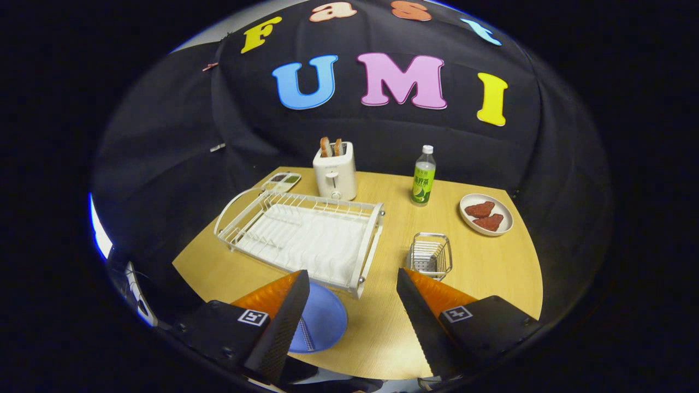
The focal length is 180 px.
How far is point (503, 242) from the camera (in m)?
0.361
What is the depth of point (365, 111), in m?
0.626
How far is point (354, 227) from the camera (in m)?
0.461
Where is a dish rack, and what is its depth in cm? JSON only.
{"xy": [314, 233], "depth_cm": 45.3}
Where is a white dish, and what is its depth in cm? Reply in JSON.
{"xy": [472, 200], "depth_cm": 52.0}
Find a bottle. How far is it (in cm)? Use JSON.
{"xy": [426, 165], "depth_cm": 45.5}
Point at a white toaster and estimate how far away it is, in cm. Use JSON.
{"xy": [336, 170], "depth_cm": 49.7}
